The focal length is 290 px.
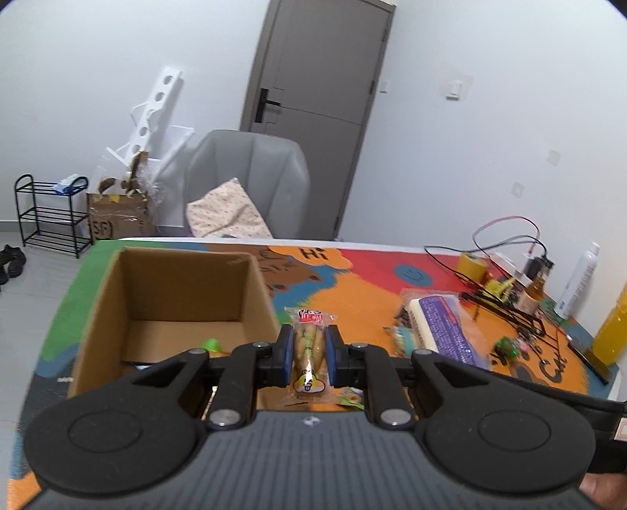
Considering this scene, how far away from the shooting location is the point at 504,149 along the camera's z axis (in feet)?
2.976

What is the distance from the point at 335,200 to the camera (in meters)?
2.201

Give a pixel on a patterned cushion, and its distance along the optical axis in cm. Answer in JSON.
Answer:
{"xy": [227, 214], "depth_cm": 101.9}

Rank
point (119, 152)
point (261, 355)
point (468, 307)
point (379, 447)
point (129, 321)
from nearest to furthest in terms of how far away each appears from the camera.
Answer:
point (379, 447) → point (261, 355) → point (129, 321) → point (468, 307) → point (119, 152)

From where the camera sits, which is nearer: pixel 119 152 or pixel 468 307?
pixel 468 307

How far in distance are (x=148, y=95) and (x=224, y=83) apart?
1.635ft

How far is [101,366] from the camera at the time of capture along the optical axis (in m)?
0.181

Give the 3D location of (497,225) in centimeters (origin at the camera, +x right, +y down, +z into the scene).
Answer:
(72.6, -14.4, 96.6)

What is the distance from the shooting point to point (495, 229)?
976 mm

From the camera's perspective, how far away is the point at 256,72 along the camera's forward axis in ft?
5.109

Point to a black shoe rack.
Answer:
[51,215]

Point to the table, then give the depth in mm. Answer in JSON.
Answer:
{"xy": [353, 290], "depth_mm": 502}

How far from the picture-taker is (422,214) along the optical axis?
4.591ft

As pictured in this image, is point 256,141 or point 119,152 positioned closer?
point 256,141

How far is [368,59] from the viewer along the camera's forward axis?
1686 mm

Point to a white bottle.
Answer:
[580,278]

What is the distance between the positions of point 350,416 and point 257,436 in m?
0.022

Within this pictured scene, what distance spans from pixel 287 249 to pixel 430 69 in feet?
4.729

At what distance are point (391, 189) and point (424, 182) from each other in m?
0.304

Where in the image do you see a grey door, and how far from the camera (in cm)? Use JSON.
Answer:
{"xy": [314, 98], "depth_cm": 175.1}

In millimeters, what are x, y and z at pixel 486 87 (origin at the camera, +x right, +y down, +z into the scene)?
(771, -770, 941)

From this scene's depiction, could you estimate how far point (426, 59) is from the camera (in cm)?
127.8

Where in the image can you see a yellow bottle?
(611, 330)
